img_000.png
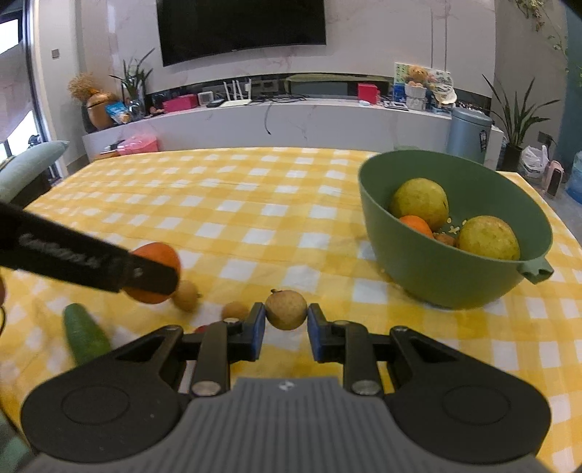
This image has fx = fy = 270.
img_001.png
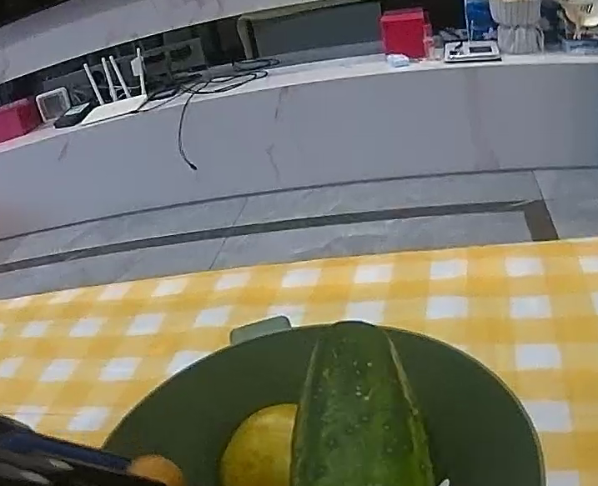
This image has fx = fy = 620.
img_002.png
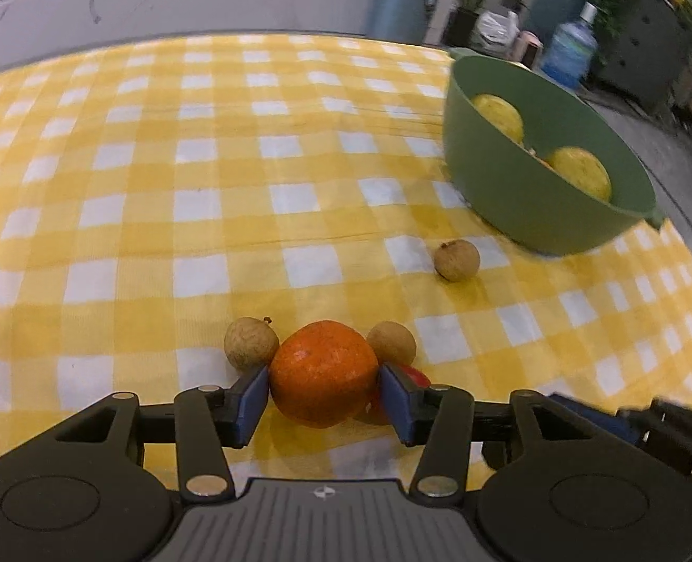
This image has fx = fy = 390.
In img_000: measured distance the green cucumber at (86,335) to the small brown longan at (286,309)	15.6 cm
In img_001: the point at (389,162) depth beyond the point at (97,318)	114.0 cm
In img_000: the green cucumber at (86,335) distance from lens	15.5 cm
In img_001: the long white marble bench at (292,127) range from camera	167.4 cm
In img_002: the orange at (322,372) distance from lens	13.8 cm
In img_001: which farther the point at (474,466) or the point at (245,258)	The point at (245,258)
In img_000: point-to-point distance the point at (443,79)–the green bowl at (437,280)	181.8 cm
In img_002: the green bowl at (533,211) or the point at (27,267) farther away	The green bowl at (533,211)
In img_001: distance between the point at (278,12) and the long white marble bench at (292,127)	41.6 cm
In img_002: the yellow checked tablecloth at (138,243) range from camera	20.1 cm
